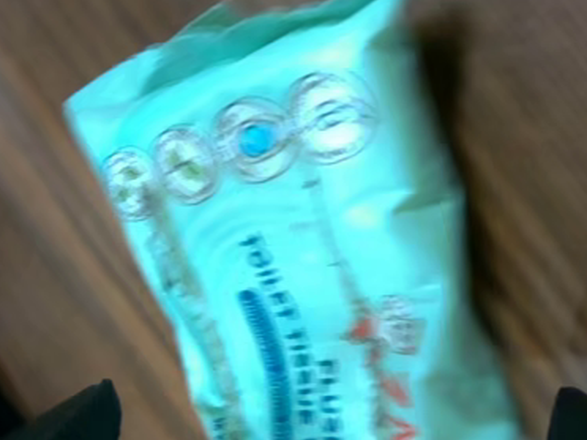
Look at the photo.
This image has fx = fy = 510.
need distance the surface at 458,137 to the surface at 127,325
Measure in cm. 12.3cm
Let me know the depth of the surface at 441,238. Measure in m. 0.084m
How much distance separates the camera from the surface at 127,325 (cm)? 17.1cm
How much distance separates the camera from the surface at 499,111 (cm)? 9.3cm
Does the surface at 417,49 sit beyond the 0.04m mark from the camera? yes
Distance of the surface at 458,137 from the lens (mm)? 99mm
